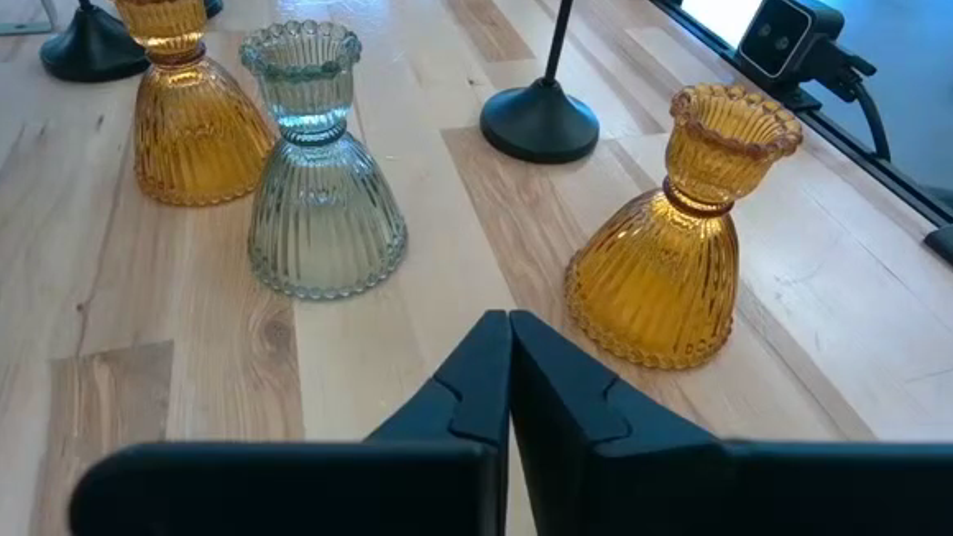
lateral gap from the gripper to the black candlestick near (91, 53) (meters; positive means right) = -0.243
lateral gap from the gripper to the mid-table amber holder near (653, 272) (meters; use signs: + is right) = 0.062
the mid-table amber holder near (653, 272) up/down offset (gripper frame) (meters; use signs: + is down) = 0.023
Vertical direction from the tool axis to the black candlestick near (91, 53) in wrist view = up
